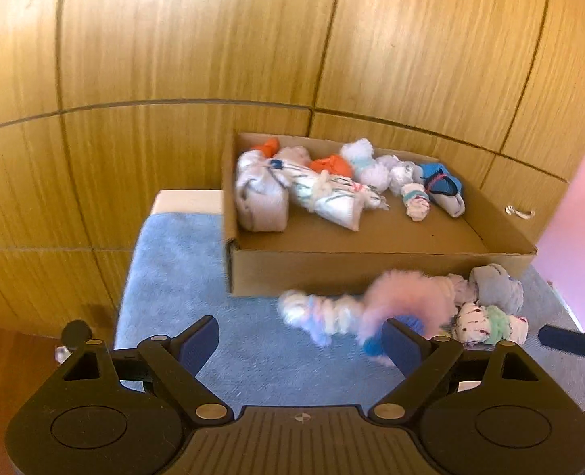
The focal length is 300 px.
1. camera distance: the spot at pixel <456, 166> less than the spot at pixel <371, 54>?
no
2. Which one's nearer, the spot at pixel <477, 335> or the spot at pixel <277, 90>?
the spot at pixel <477, 335>
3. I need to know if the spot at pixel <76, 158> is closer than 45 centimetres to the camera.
yes
